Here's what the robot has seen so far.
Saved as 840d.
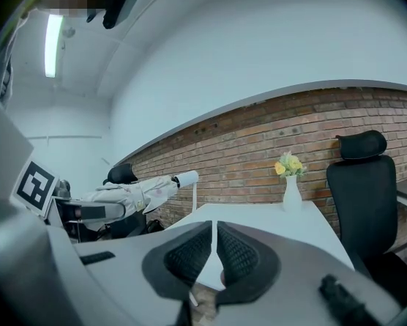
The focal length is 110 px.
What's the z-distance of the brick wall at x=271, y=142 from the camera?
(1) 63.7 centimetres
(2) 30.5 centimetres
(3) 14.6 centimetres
1
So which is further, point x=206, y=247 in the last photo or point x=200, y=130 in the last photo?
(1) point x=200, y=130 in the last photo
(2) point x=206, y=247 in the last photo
1
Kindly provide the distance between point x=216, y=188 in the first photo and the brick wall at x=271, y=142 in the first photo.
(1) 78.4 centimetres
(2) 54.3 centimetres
2
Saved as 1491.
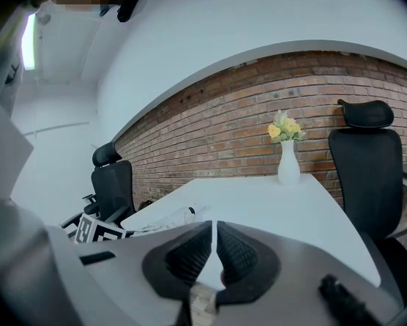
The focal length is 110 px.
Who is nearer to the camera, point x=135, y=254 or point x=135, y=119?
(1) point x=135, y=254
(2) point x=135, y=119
1
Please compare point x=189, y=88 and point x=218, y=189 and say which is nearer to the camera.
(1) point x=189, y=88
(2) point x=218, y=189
2
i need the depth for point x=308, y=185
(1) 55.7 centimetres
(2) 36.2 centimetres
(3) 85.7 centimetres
2
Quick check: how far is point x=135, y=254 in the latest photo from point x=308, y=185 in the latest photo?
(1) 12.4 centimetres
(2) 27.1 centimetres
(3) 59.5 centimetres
3
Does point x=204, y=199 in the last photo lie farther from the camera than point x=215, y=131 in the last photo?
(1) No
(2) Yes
1
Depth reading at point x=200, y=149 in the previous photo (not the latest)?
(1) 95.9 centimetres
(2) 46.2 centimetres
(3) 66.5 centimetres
1
